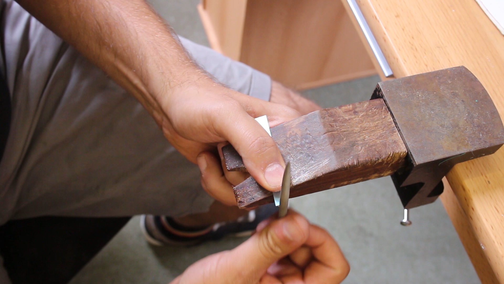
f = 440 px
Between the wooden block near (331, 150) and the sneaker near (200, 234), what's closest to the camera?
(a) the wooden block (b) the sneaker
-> (a) the wooden block
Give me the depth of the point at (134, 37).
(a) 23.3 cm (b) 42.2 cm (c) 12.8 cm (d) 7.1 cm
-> (b) 42.2 cm
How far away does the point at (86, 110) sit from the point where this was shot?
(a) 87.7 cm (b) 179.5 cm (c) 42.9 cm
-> (c) 42.9 cm
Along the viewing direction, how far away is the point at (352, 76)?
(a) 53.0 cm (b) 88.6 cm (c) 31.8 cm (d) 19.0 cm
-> (b) 88.6 cm
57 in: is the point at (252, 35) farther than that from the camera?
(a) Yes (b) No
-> (b) No
